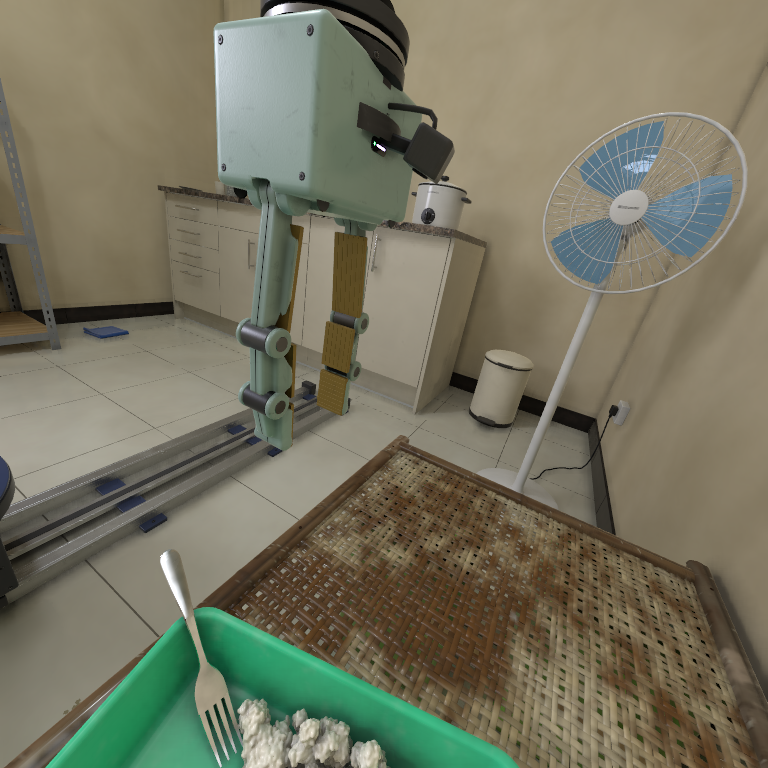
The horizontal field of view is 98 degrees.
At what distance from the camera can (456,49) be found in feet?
5.687

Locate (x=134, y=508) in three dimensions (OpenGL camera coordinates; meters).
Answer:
(-0.680, -0.339, -0.899)

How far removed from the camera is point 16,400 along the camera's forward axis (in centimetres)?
130.9

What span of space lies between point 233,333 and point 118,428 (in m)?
1.264

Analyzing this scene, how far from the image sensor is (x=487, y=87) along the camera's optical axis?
1.714 metres

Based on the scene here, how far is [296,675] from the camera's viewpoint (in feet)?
1.006

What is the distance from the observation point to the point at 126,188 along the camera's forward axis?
7.118 ft

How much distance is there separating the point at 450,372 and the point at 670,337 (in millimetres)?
1143

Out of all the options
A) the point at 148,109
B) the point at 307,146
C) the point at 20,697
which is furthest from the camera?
the point at 148,109

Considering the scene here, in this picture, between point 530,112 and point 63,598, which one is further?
point 530,112

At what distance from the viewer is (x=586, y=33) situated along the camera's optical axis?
1486mm

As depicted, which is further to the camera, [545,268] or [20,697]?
[545,268]

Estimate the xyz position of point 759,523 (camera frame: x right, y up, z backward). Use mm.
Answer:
(589, -219, -517)

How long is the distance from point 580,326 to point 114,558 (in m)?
1.406

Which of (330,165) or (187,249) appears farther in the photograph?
(187,249)

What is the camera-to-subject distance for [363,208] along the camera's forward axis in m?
0.221

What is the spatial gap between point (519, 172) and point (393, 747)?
7.109ft

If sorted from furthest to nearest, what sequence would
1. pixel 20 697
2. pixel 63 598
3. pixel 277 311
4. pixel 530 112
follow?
1. pixel 530 112
2. pixel 63 598
3. pixel 20 697
4. pixel 277 311

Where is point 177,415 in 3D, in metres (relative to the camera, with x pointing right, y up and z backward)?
(-0.876, -0.134, -1.398)

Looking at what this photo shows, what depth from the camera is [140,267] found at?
2387mm

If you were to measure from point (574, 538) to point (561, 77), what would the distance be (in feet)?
6.721

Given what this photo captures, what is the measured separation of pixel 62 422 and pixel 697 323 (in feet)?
7.240

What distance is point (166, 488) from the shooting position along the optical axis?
1030mm
